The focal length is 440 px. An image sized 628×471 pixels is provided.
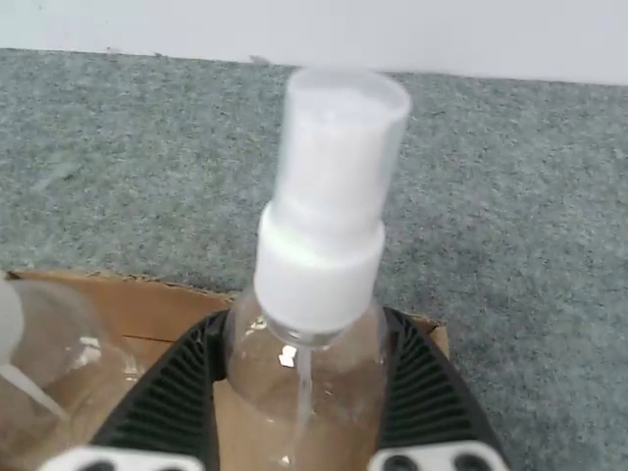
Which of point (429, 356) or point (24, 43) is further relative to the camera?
point (24, 43)

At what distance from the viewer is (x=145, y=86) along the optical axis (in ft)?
1.15

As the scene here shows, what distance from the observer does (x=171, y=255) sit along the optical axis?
0.901 ft

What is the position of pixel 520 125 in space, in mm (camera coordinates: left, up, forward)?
(-153, 86, 343)

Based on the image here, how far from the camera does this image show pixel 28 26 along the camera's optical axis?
0.35m

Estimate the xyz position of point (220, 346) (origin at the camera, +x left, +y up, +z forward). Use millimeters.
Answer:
(27, -29, 116)

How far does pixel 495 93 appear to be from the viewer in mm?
356

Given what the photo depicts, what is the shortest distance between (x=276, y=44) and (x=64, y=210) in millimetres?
204

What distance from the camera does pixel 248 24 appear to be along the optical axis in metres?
0.34

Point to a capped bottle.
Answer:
(329,196)

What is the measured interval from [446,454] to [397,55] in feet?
1.15

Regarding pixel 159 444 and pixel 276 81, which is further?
pixel 276 81

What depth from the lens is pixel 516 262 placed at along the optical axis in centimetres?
27.9

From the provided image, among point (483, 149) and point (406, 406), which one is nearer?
point (406, 406)

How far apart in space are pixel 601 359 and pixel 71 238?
31.7cm

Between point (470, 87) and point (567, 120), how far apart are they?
78 millimetres

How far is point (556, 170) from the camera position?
0.32 meters

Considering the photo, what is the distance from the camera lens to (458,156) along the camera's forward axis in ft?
1.07
